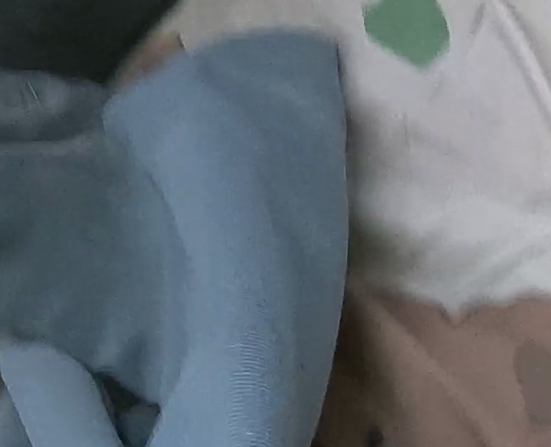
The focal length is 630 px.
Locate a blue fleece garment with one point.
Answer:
[230, 249]

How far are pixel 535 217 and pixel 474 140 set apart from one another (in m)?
0.049

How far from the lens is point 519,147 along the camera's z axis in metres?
0.263

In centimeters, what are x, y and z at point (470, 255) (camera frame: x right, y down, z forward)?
(8.3, 1.2, 25.9)

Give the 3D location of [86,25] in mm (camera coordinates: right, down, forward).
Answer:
(-156, -175, 502)

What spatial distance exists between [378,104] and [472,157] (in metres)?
0.063

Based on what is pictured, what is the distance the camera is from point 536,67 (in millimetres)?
271

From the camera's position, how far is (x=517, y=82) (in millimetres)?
274

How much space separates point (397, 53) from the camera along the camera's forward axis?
32.2 centimetres

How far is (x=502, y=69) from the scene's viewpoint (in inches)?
11.08

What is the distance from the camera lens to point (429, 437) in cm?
23.1

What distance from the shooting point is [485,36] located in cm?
29.4

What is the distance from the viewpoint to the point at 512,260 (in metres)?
0.247

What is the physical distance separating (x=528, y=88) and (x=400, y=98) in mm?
67

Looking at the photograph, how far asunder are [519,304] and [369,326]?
66 mm
